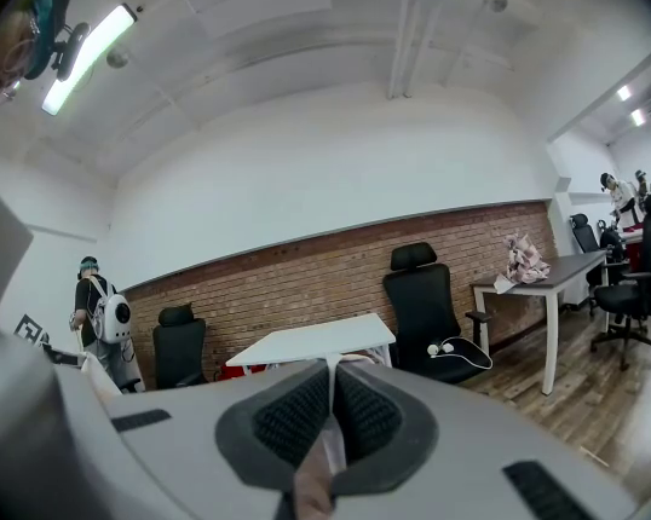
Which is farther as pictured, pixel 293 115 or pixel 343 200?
pixel 293 115

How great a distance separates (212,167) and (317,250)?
139.4 centimetres

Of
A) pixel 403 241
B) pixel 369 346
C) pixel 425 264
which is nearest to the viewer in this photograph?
pixel 369 346

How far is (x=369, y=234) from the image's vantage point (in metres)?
1.551

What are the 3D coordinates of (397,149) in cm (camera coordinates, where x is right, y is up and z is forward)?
(64.8, 102.4, 148.6)

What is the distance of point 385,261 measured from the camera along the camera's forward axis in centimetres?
151.1

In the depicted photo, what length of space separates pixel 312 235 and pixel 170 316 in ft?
4.647

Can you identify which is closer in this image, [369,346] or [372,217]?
[369,346]

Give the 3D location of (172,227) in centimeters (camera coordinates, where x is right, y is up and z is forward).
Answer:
(-157.8, 34.9, 158.9)

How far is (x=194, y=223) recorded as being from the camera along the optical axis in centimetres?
156.4

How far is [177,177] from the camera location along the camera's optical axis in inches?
65.51

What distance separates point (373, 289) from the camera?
1489 millimetres

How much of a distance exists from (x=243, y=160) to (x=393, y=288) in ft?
5.905

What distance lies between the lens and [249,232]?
1497mm

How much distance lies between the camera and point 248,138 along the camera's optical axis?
5.324 feet

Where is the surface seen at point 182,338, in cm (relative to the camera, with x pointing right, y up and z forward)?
(-118.4, -62.1, 121.8)

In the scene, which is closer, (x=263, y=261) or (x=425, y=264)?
(x=425, y=264)

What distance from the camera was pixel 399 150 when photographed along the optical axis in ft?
4.864

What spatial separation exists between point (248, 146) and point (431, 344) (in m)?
2.316

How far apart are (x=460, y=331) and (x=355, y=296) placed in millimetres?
886

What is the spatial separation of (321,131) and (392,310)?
1.762 m

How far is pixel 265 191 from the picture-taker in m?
1.528

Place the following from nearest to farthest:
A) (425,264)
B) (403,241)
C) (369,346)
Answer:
(369,346) < (425,264) < (403,241)
